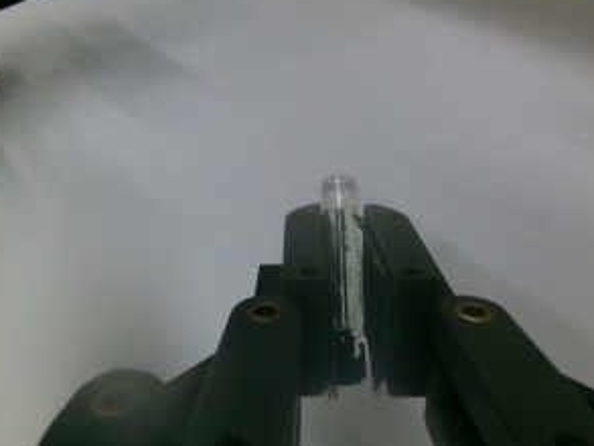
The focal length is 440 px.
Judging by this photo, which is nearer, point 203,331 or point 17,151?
point 203,331

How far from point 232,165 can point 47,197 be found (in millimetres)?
90

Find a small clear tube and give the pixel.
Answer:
(339, 199)

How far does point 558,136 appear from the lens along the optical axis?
0.17 m

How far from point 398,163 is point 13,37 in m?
0.32

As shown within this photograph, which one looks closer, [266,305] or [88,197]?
[266,305]

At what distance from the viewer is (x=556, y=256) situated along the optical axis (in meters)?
0.14

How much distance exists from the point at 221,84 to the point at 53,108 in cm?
10.3

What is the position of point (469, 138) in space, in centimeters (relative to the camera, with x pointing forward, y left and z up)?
(18.1, -7.1, 3.5)

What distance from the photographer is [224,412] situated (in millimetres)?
52

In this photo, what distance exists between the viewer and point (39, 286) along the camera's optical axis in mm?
175

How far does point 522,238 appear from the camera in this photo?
147 millimetres

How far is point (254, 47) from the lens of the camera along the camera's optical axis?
10.17 inches

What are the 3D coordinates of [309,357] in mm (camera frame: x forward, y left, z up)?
(81, -2, -25)

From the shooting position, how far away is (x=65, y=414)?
5.6cm

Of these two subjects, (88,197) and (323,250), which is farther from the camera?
(88,197)

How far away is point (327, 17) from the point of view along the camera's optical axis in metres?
0.27

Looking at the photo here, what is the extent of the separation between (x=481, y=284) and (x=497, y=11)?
0.17 m
